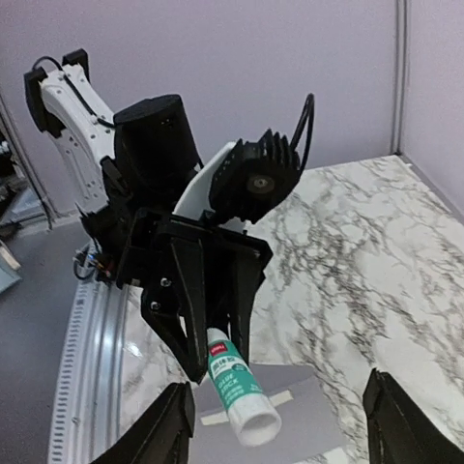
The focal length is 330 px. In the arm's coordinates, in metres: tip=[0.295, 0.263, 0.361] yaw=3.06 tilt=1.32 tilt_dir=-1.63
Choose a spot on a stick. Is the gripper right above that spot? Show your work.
Stick: at (236, 387)
Where the gripper would land: (277, 429)
Offset right in the picture ≈ -0.017 m
Offset up in the picture ≈ 0.020 m
Picture right, in the arm's axes = (cos(yaw), sin(yaw)) = (cos(3.06), sin(3.06)) = (-0.997, 0.082)
Picture up, in the arm's axes = (-sin(yaw), cos(yaw)) = (-0.082, -0.997)
Move = offset right × picture right + offset up × picture up = -0.017 × (-0.997, 0.082) + 0.020 × (-0.082, -0.997) = (0.015, -0.021) m
Target = tip + move = (0.295, 0.263) + (0.015, -0.021) = (0.310, 0.242) m
Distance to move = √(0.015² + (-0.021)²) = 0.026 m
Lined up (within 0.02 m)? 0.026 ≥ 0.02, so no
